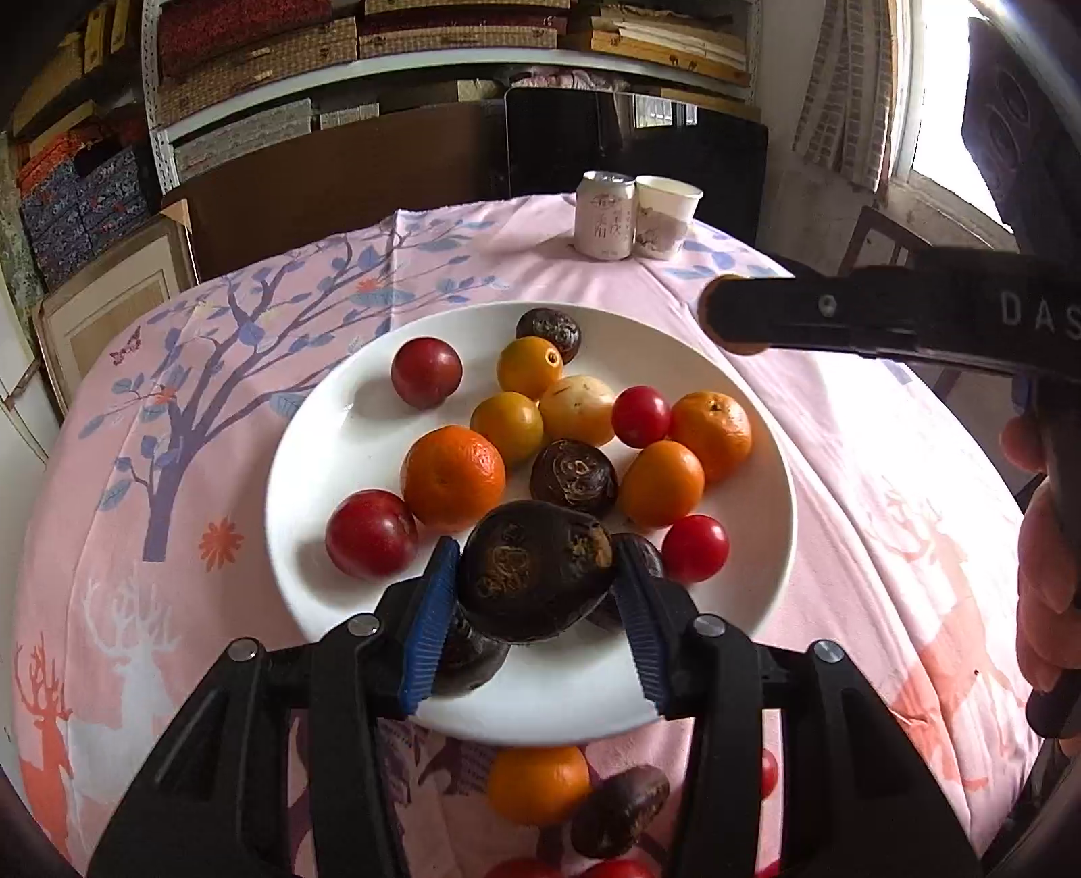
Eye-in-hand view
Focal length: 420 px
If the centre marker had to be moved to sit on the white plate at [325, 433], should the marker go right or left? Left.
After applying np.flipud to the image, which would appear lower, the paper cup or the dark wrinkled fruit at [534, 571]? The paper cup.
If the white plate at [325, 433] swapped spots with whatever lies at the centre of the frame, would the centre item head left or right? Left.
